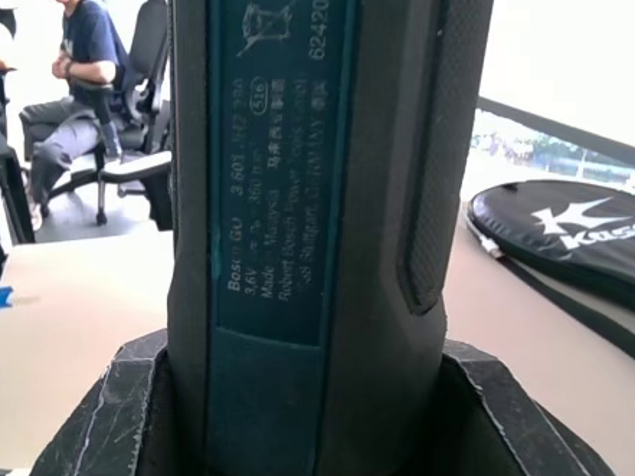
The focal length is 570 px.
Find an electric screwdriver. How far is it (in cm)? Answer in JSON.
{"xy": [329, 56], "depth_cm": 5.6}
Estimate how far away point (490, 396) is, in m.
0.069
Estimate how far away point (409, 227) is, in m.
0.061
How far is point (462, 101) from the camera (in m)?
0.060
